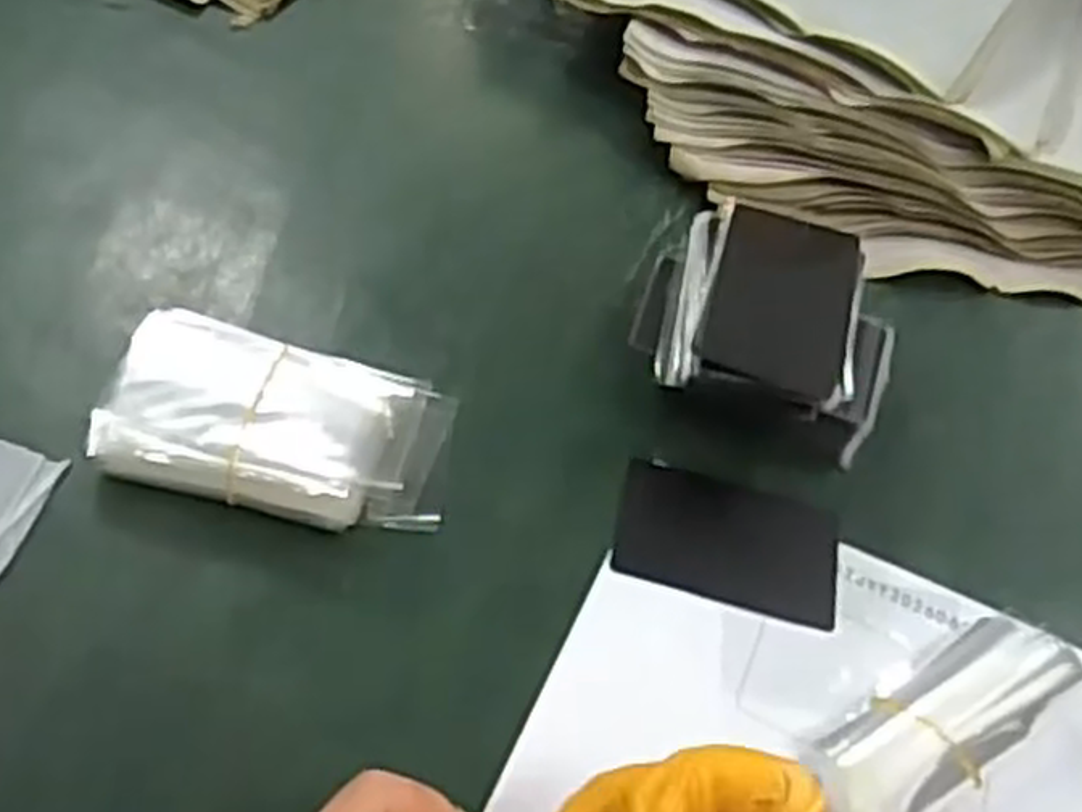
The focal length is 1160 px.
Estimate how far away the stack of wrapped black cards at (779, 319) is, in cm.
48.0
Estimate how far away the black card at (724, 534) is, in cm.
45.1
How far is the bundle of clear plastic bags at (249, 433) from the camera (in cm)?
43.8
